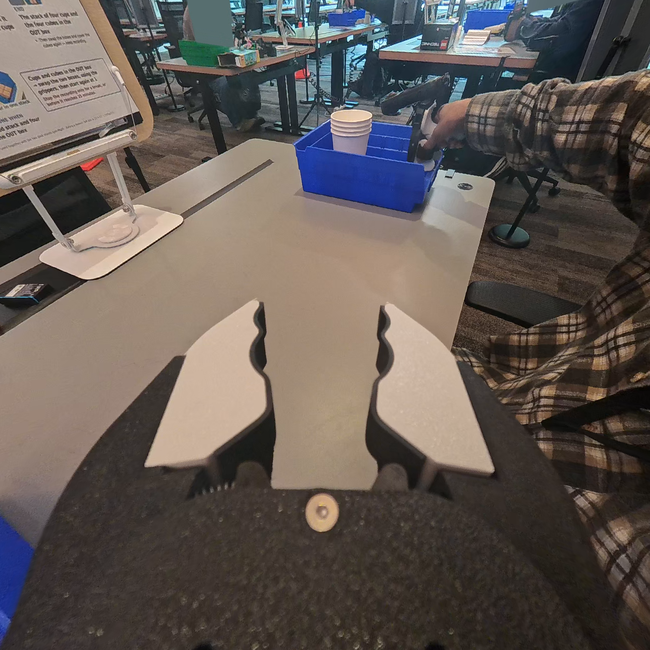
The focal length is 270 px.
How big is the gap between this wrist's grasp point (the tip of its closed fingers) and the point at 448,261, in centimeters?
41.8

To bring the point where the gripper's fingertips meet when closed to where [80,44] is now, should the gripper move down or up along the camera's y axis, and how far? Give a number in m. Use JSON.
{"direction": "up", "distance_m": 0.396}

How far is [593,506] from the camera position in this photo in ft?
0.757

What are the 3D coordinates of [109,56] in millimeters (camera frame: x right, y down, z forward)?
(-340, -424, 430)

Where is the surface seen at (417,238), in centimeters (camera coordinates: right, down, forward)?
(18.1, -16.8, 53.1)

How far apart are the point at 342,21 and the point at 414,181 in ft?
13.681

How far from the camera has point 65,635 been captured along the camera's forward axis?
36 mm

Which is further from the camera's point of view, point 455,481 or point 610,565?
point 610,565

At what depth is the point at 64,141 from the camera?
40.1 cm

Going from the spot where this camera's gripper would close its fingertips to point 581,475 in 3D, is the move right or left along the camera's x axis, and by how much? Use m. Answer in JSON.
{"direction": "right", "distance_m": 0.235}

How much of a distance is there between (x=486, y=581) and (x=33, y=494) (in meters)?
0.401

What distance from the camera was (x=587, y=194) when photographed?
7.019 feet

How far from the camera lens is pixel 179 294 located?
44.1 centimetres

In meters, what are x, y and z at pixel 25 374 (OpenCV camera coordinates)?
(-0.385, 0.064, 0.351)

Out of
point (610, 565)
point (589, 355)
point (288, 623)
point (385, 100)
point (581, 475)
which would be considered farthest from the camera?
point (385, 100)

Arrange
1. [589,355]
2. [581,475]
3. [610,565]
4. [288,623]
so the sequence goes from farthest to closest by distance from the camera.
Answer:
1. [589,355]
2. [581,475]
3. [610,565]
4. [288,623]

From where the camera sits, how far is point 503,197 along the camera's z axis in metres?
2.128

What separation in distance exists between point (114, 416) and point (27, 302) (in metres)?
0.289

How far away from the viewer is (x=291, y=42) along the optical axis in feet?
8.637

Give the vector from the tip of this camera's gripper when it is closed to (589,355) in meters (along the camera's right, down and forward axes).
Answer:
(0.283, 0.042, 0.147)

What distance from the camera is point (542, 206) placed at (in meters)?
2.043

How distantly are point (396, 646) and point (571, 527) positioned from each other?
40mm

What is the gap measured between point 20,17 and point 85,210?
1018 mm

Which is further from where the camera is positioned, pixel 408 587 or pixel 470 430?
pixel 470 430

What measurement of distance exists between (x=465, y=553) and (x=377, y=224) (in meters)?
0.581

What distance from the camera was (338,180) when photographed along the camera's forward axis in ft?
1.968
